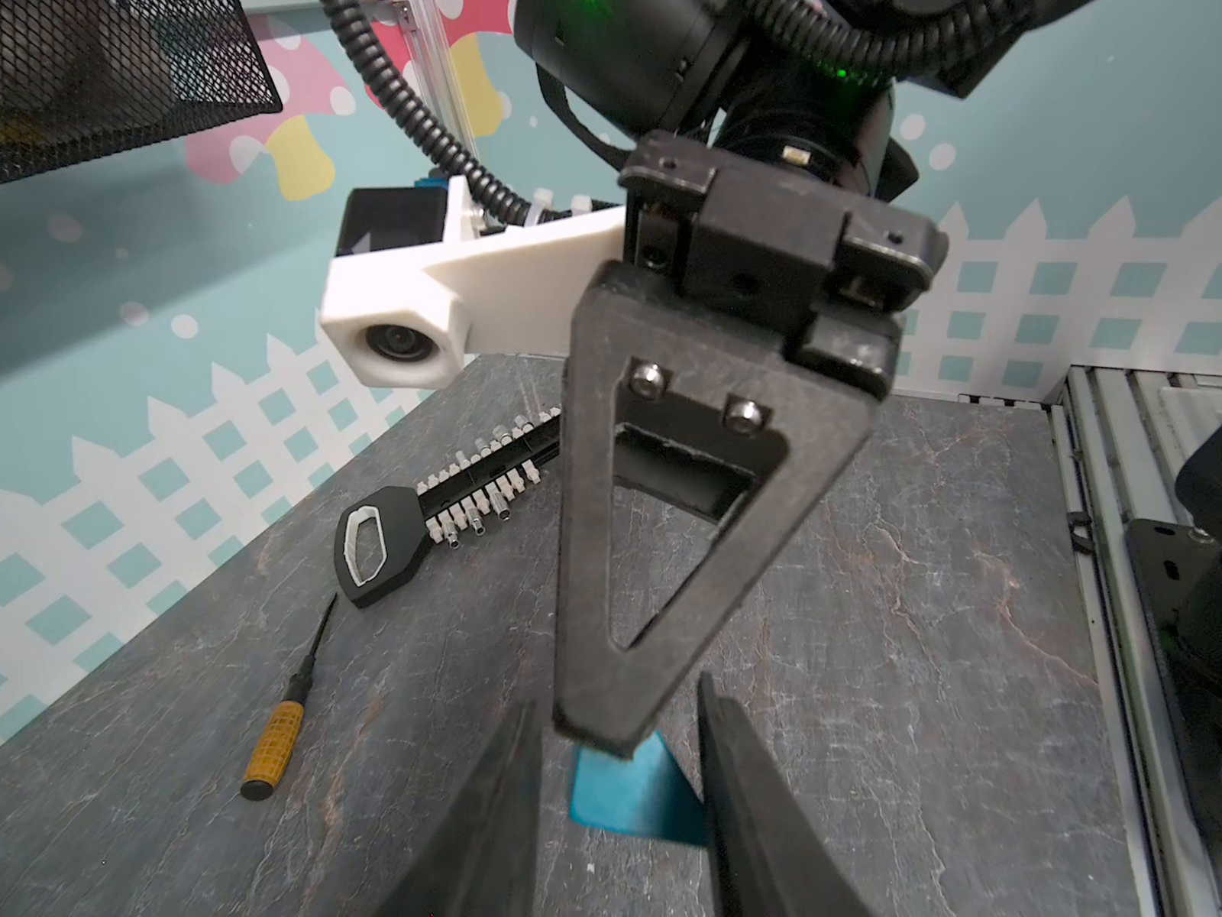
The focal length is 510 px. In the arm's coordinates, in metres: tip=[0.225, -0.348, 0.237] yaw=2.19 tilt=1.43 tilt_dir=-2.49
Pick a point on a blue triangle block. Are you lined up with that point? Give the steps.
Blue triangle block: pixel (632, 797)
Where the gripper would land if lowered straight down: (611, 735)
Error right in the picture ~ 0.002 m
Error up in the picture ~ -0.006 m
Picture right, in the arm's axes = (cos(yaw), sin(yaw)) = (cos(2.19), sin(2.19)) = (-0.580, 0.814)
Picture up, in the arm's axes = (-sin(yaw), cos(yaw)) = (-0.814, -0.580)
Move = error right * picture right + error up * picture up = 0.002 * (-0.580, 0.814) + (-0.006) * (-0.814, -0.580) = (0.004, 0.005) m
New position = tip + move = (0.225, -0.348) + (0.004, 0.005) = (0.229, -0.343) m
Distance to move = sqrt(0.004**2 + 0.005**2) = 0.006 m
Lined up (within 0.02 m)? 0.006 < 0.02, so yes
